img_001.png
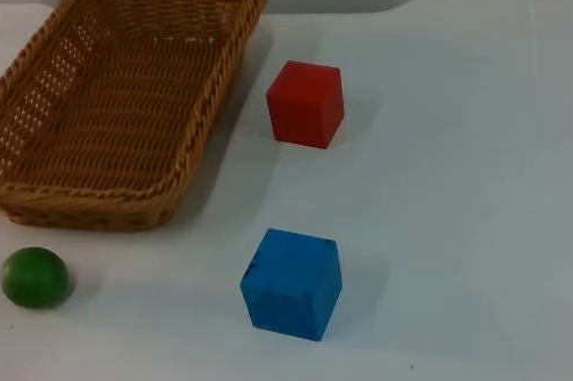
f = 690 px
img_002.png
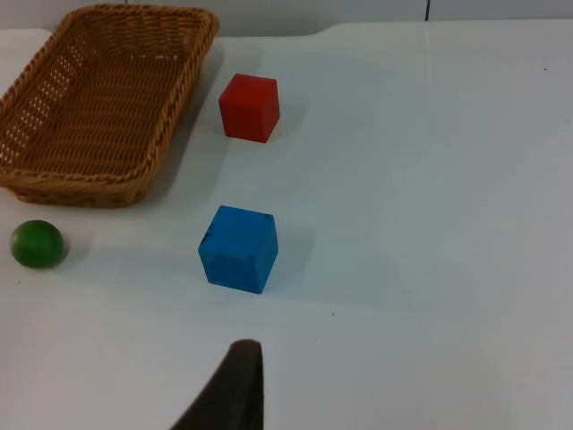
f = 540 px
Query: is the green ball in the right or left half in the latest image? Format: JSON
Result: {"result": "left"}
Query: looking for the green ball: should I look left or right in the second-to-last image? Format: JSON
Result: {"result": "left"}
